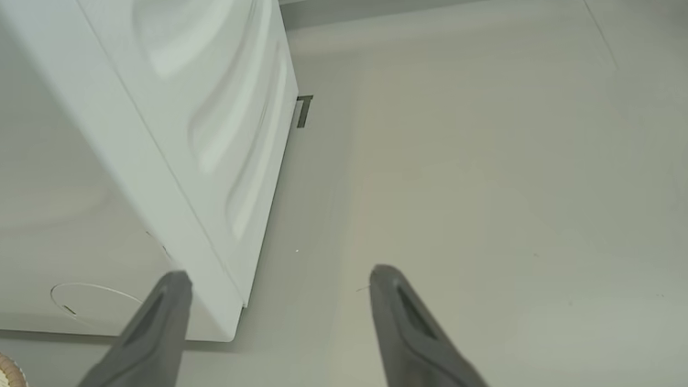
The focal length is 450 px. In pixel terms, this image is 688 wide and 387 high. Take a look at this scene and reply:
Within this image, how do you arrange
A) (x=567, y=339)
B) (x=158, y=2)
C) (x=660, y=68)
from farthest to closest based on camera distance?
(x=660, y=68) > (x=567, y=339) > (x=158, y=2)

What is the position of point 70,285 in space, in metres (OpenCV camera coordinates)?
(-0.237, 0.080, 0.363)

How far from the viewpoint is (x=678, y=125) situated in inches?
23.04

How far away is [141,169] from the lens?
0.284 meters

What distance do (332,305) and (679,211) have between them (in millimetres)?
366

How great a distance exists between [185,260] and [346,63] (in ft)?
1.797

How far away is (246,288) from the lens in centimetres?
45.6

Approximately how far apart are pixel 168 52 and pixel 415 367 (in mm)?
309

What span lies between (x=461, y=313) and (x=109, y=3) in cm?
39.0

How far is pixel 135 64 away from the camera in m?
0.284

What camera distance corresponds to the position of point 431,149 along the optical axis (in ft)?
2.024

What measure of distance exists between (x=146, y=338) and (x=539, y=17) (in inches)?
33.59

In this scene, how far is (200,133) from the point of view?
37.2cm

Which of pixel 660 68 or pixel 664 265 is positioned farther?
pixel 660 68

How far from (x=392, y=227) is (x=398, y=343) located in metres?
0.445

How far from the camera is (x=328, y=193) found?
0.587 meters

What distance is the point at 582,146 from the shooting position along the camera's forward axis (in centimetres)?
58.3

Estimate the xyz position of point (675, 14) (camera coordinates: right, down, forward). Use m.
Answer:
(0.491, -0.266, 0.745)

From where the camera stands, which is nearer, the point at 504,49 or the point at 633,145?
the point at 633,145

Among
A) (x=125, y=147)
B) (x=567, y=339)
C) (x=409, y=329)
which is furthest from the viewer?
(x=567, y=339)

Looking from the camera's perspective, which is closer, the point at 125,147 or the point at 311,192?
the point at 125,147

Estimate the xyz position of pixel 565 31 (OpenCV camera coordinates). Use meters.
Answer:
(0.337, -0.246, 0.756)

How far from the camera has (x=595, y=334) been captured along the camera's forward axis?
421 mm
